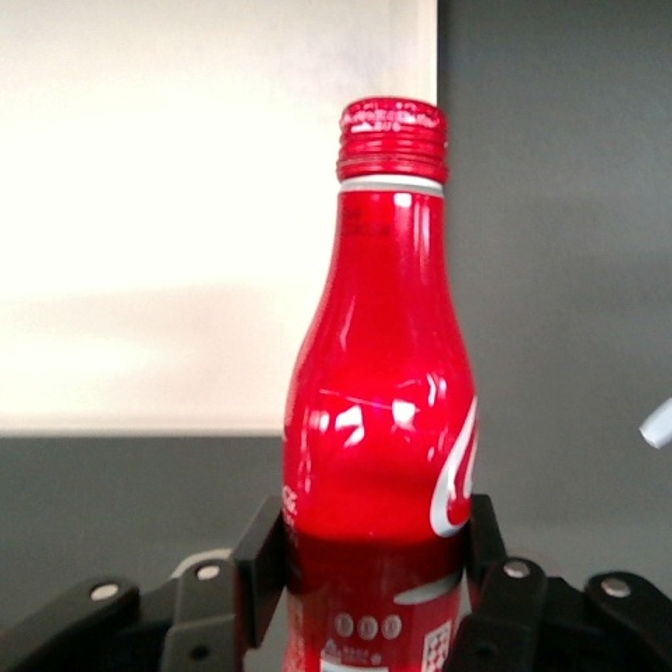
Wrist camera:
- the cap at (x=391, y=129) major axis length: 26 mm
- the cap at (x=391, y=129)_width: 18 mm
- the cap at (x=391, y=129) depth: 122 mm
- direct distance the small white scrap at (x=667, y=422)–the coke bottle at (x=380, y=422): 274 mm
